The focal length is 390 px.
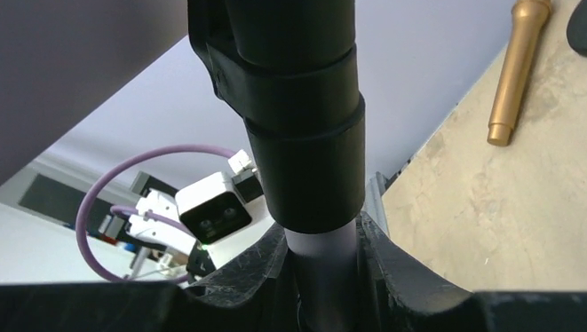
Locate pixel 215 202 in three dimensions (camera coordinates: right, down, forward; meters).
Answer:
(-0.054, 0.026, 0.275)

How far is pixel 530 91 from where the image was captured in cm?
46.6

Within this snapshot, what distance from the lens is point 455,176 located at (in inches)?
21.14

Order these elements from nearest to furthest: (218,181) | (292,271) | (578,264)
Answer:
(292,271) → (218,181) → (578,264)

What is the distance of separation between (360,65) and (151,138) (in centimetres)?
42.0

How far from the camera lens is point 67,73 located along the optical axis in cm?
9.3

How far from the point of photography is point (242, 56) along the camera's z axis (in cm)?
7.0

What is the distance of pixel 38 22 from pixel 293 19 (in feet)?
0.189

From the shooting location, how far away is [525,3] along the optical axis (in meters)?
0.491

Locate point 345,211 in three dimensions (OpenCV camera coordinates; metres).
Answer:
(0.012, 0.011, 0.088)

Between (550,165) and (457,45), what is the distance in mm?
310

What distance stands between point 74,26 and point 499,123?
480 mm

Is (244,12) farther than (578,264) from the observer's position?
No

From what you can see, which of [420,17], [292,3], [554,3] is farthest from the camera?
[420,17]

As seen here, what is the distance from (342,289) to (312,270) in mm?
12

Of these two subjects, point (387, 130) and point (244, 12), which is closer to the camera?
point (244, 12)

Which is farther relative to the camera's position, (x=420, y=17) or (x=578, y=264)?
(x=420, y=17)

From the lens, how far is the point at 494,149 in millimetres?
484

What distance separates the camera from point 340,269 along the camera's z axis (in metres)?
0.100

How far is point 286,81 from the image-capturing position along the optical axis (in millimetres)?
68

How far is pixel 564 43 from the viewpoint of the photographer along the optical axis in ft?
1.470

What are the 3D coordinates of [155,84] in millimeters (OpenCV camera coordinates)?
(-241, -144, 708)

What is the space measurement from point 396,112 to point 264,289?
66.6 centimetres
